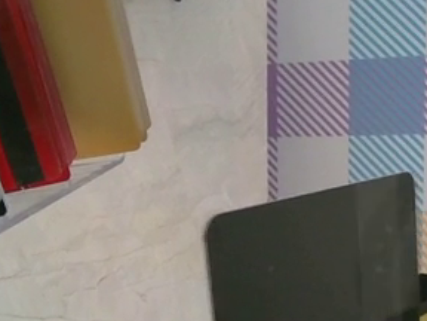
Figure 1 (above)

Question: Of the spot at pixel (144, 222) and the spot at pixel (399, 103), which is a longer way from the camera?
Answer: the spot at pixel (399, 103)

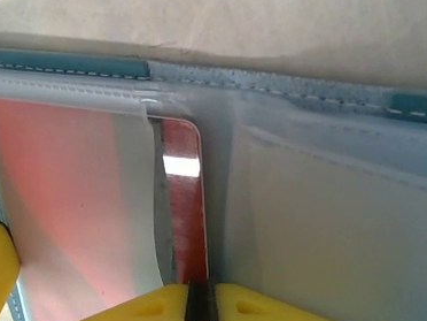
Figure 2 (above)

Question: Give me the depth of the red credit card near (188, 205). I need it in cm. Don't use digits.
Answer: nine centimetres

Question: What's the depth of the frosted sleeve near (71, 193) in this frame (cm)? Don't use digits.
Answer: ten centimetres

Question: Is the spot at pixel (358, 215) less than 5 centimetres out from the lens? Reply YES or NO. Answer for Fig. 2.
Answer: NO

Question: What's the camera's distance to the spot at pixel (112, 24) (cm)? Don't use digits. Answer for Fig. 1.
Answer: twenty-four centimetres

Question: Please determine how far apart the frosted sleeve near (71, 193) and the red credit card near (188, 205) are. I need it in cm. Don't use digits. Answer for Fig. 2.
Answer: three centimetres

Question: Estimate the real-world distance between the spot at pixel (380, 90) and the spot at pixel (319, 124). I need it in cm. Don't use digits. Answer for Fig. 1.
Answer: eight centimetres

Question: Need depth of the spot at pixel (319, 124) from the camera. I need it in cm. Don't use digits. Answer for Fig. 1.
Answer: seventy centimetres

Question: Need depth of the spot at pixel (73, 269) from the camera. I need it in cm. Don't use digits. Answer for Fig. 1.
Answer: thirty-four centimetres

